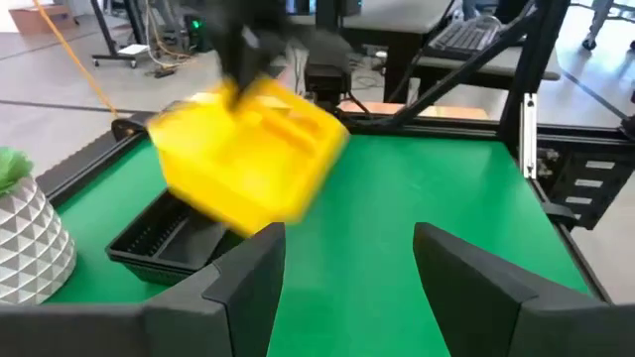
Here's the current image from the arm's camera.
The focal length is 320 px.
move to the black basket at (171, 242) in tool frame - Left 8.1 inches, down 6.4 inches and forward 10.6 inches
